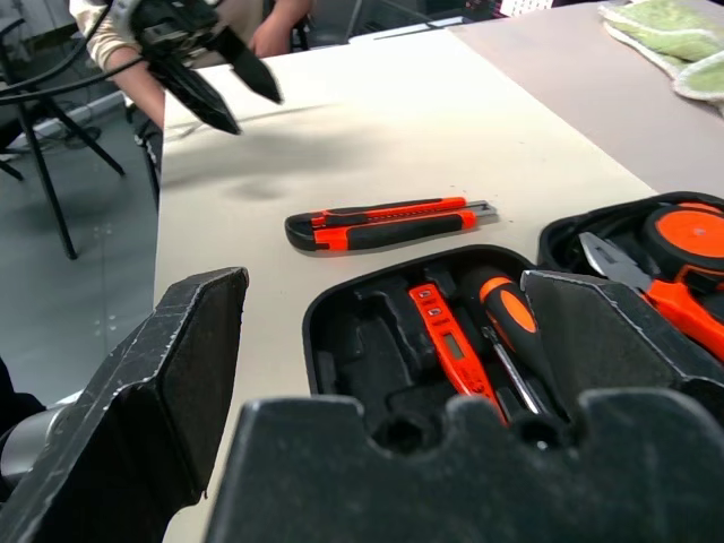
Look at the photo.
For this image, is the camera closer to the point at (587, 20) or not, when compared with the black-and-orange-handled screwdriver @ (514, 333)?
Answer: No.
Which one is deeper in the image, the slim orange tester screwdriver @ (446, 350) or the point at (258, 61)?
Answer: The point at (258, 61).
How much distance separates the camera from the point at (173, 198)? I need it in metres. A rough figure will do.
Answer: 0.39 m.
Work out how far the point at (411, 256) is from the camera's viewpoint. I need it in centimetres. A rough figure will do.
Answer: 32 cm.
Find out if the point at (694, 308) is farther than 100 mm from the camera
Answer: Yes.
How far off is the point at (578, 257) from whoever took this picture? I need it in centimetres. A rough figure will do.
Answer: 27 cm.
